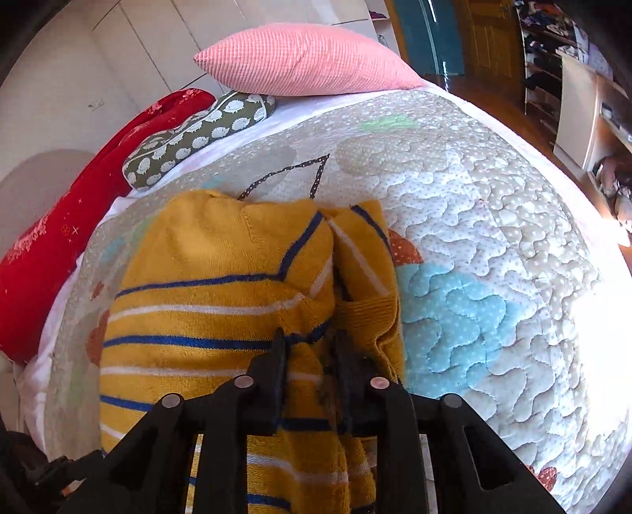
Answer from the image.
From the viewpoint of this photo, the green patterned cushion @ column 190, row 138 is 0.440 metres away.
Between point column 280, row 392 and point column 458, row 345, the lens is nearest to point column 280, row 392.
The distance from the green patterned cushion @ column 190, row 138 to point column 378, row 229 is 0.514 metres.
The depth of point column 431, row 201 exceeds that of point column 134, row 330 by 0.049 metres.
